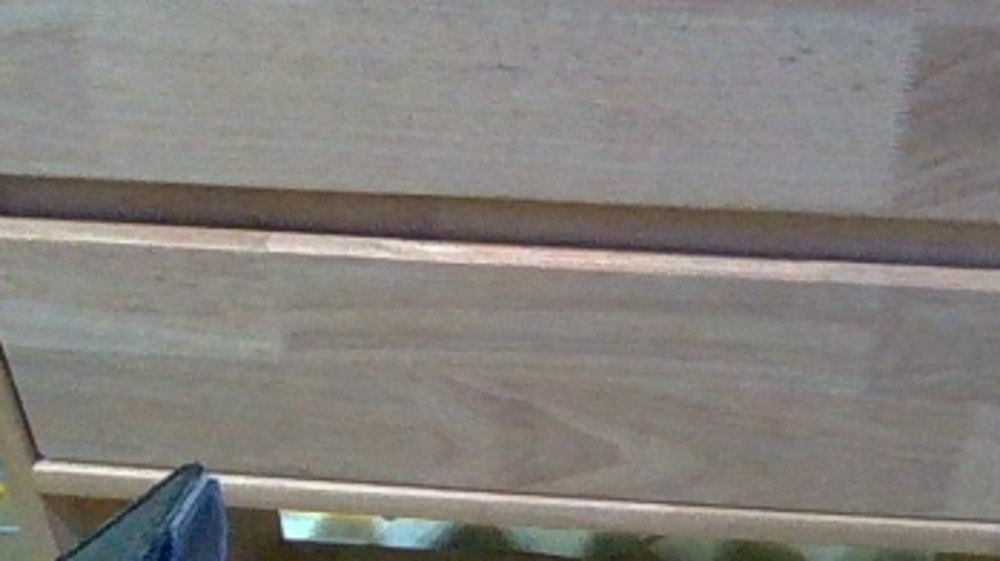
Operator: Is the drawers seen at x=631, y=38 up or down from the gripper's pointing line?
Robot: down
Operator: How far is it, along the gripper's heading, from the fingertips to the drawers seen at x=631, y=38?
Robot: approximately 12.8 in
